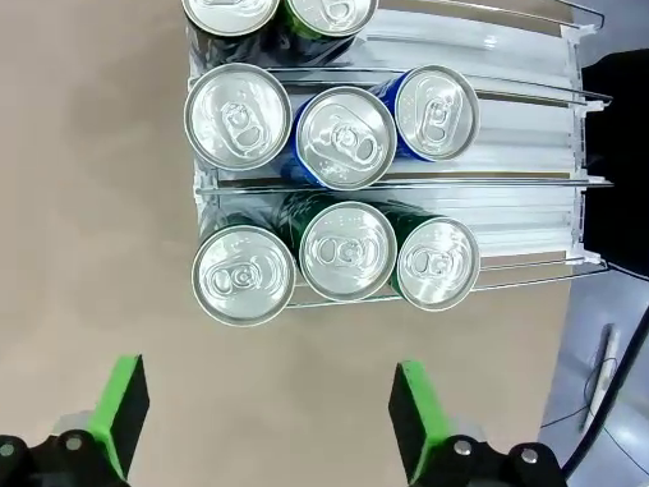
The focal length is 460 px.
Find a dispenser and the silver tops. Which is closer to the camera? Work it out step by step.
Dispenser: at (518, 12), depth ≈ 34.9 cm
Silver tops: at (345, 137), depth ≈ 21.8 cm
Compare the depths: 21.8 < 34.9
Answer: silver tops
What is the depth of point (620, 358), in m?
1.504
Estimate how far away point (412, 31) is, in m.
0.342
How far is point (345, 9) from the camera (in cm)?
22.3
